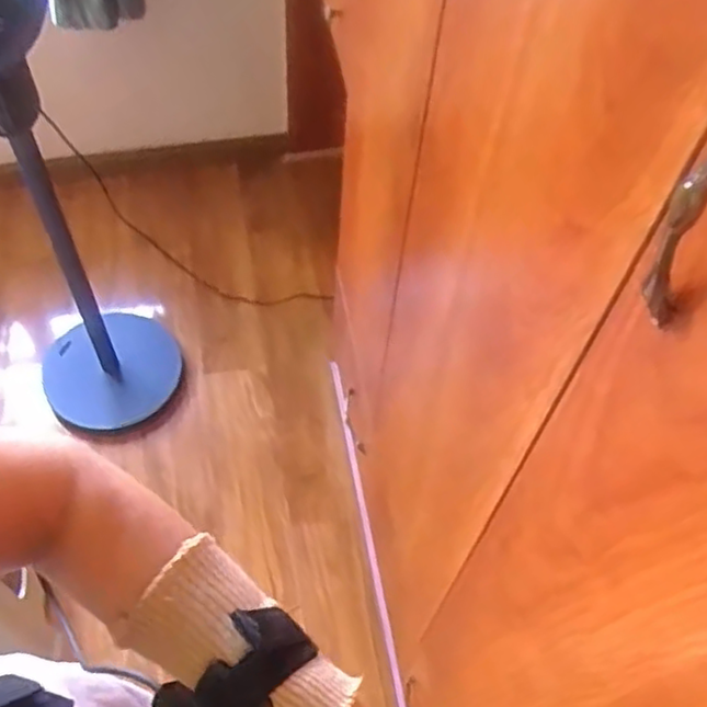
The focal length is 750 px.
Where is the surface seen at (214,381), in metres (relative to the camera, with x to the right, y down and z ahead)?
(-0.334, 0.074, 1.759)

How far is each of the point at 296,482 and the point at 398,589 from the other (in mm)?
509

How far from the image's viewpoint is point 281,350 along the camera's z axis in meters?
1.939

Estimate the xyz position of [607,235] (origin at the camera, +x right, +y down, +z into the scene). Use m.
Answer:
(0.136, -0.061, 0.437)

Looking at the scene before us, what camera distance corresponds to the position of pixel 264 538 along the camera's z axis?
1.605m

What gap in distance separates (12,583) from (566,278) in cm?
110.0

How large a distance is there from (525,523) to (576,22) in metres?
0.335

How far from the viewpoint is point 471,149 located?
2.140 feet

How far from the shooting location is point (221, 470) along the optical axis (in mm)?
1654

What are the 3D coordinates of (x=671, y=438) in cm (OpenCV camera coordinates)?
(15.5, 4.5, 38.3)

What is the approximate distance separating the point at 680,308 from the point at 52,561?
315 millimetres

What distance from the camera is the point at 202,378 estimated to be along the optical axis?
5.801 ft

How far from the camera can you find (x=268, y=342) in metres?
1.938

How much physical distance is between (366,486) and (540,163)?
90.5cm

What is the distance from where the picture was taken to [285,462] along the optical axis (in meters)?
1.609

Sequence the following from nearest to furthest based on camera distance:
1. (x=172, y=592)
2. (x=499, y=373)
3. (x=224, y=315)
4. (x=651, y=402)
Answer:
(x=172, y=592) → (x=651, y=402) → (x=499, y=373) → (x=224, y=315)

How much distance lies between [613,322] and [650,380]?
4.7cm

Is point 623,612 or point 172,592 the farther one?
point 623,612

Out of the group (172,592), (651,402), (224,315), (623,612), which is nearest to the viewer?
(172,592)

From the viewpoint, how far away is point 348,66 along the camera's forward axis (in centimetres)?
126.1

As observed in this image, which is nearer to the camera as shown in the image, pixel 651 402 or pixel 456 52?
pixel 651 402

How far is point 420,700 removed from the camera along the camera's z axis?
3.520 ft
